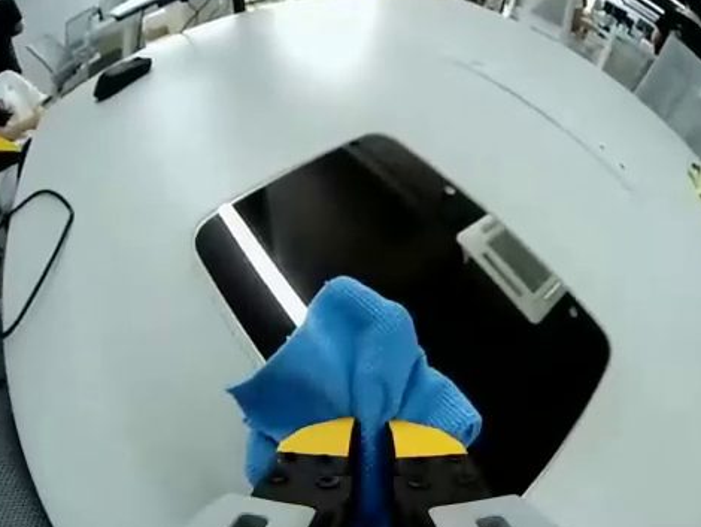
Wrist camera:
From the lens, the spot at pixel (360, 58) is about 32.4 centimeters away.
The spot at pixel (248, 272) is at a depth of 16.0 centimeters.
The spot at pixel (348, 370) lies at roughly 11.3 centimeters from the camera.
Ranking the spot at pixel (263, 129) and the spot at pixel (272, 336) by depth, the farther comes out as the spot at pixel (263, 129).
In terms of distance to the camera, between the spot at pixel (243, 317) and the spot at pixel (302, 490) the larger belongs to the spot at pixel (243, 317).
